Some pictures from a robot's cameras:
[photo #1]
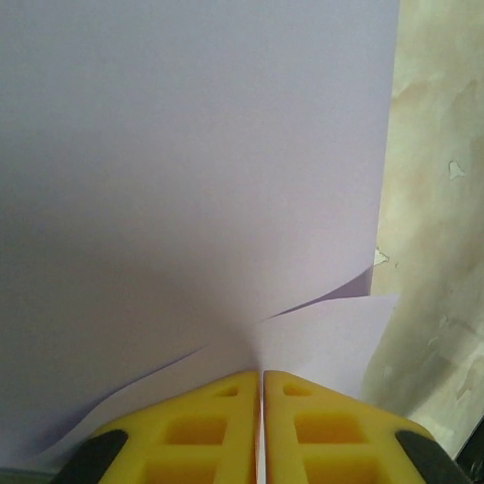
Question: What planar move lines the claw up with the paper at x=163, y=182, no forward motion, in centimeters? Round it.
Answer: 2 left / 5 up

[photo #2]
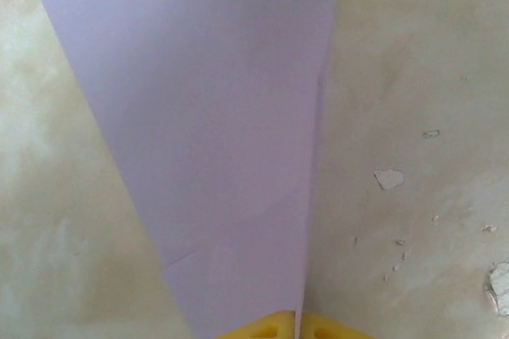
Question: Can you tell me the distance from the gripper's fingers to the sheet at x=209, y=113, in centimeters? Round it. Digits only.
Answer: 7

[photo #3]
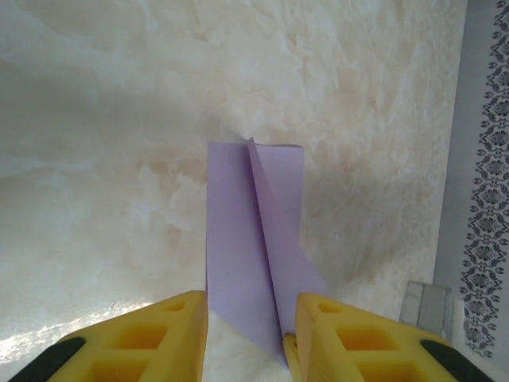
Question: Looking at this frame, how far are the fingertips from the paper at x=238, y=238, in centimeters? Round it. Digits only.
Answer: 12

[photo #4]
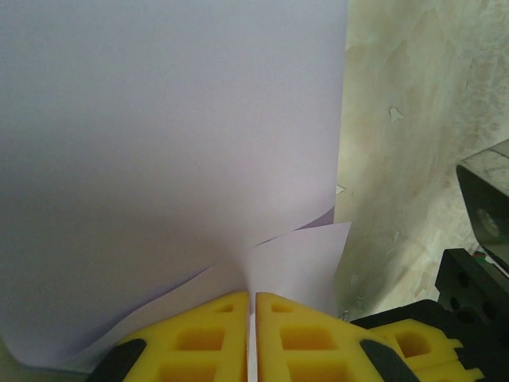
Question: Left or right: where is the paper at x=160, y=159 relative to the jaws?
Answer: left

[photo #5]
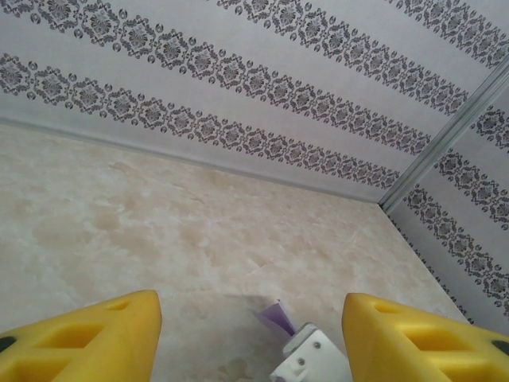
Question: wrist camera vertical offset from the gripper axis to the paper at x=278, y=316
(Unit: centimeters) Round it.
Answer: 25 down

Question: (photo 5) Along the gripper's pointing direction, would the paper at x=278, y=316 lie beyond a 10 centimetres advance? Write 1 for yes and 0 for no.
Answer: 1

